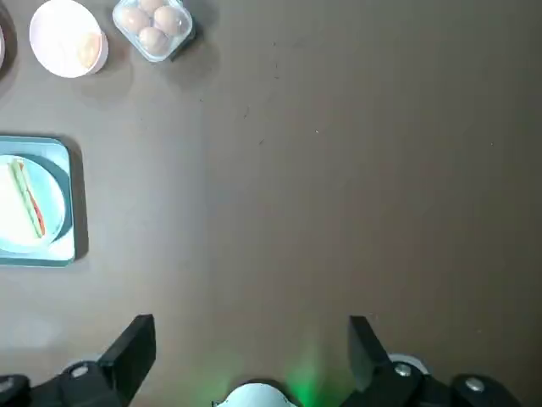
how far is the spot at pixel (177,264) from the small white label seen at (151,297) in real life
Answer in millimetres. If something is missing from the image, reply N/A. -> N/A
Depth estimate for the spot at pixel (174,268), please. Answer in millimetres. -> 654 millimeters
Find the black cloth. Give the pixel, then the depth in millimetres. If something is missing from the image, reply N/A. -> N/A
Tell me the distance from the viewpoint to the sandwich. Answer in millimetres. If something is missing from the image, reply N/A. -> 592 millimeters
